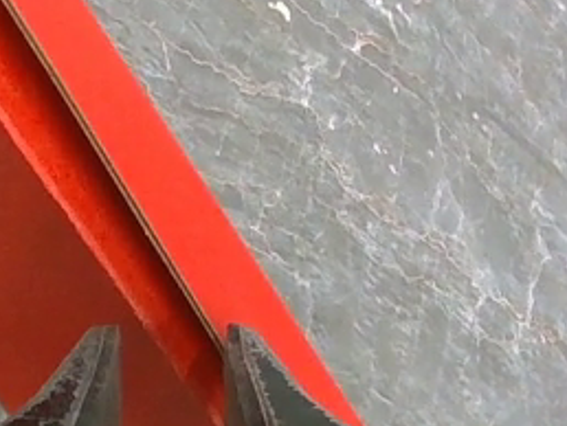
<question>Give me the depth of the spot at pixel (332,402). Answer in m.</question>
<answer>About 0.168 metres</answer>
<question>In terms of depth, which comes first from the camera: the spot at pixel (56,321) or the spot at pixel (278,413)?</question>
<answer>The spot at pixel (278,413)</answer>
<question>I need to know which is nearer the camera, the spot at pixel (69,159) or the spot at pixel (530,128).</question>
<answer>The spot at pixel (69,159)</answer>
<question>Can you tell how far the spot at pixel (295,251) is from the camera? Answer in m.</question>
<answer>About 0.295 metres</answer>
<question>How far are the spot at pixel (278,413) and the spot at pixel (530,128) from each other? Answer in m.</question>
<answer>About 0.353 metres</answer>
<question>In this picture, how far from the camera is the spot at pixel (508,288)? Answer in m.</question>
<answer>About 0.379 metres</answer>
<question>How far apart are the spot at pixel (332,402) and the spot at pixel (56,321) in real space, point to point? Answer in m.</question>
<answer>About 0.057 metres</answer>
<question>Let me check the distance from the spot at pixel (295,251) to the spot at pixel (69,159). Answer in m.</question>
<answer>About 0.156 metres</answer>
